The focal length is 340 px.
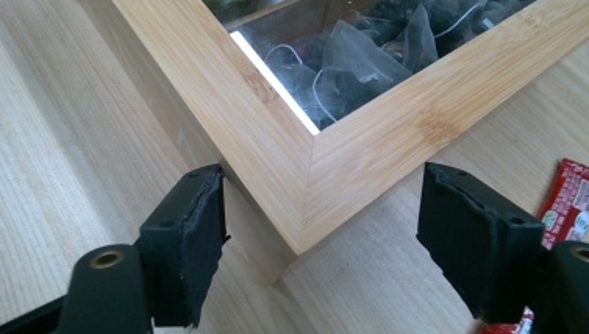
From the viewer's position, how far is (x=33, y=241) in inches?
5.88

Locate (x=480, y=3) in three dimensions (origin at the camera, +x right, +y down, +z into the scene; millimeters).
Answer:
(86, -76, 155)

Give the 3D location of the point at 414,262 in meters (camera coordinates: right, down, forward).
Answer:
(0.061, 0.049, 0.173)

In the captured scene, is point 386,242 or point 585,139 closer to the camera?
point 386,242

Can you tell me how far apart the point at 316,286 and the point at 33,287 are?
122mm

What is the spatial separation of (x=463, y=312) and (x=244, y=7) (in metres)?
0.173

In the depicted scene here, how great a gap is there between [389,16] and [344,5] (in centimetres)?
2.6

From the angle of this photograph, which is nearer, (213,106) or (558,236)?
(213,106)

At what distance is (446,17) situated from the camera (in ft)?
0.508

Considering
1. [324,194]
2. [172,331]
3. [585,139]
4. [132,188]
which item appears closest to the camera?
[324,194]

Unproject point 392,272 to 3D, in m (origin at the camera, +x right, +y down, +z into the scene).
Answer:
(0.049, 0.052, 0.169)

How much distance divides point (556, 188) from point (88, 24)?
0.960 ft

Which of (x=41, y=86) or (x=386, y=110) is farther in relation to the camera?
(x=41, y=86)

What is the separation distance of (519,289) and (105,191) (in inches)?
6.54

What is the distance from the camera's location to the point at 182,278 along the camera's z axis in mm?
67

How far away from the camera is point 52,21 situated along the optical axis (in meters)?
0.198

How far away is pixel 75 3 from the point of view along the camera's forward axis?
20.5 centimetres

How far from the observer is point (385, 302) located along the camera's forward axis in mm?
163

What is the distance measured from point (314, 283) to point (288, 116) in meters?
0.099

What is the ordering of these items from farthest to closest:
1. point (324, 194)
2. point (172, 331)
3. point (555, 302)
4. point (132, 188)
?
point (132, 188) → point (172, 331) → point (324, 194) → point (555, 302)

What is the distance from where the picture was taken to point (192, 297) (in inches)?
2.77

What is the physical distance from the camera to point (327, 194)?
0.084m

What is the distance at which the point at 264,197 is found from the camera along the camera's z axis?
0.268 ft
